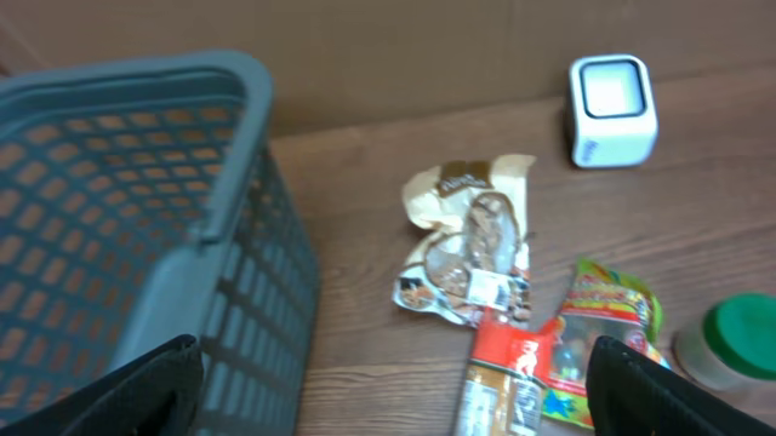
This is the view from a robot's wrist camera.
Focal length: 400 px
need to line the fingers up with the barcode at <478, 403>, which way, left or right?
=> right
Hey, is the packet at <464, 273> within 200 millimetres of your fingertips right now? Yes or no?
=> no
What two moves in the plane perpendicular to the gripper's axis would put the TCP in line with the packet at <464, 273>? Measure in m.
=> right: 0.083 metres / down: 0.170 metres
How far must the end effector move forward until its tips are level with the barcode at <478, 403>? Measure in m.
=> approximately 0.175 metres
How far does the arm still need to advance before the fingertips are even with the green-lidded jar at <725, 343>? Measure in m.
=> approximately 0.168 metres
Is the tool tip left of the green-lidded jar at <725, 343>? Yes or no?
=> yes
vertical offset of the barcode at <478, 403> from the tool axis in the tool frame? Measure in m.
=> down: 0.235 metres
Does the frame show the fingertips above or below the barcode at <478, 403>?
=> above
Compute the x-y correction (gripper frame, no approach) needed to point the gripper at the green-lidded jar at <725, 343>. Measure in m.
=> right: 0.271 metres / down: 0.156 metres
